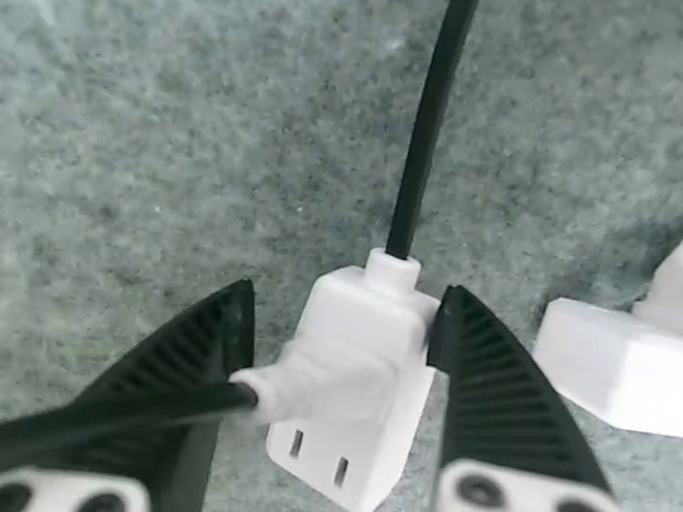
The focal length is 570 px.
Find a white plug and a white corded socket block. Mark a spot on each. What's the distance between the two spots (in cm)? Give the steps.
White plug: pixel (342, 397), depth ≈ 11.0 cm
White corded socket block: pixel (623, 366), depth ≈ 11.9 cm
Offset in the image plane ≈ 5.9 cm
Depth offset = 11.9 − 11.0 = 0.9 cm
Total distance = √(offset in the image plane² + depth offset²) = √(5.9² + 0.9²) = 6.0 cm
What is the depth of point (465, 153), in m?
0.134
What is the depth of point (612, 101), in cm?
13.3
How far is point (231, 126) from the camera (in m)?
0.128
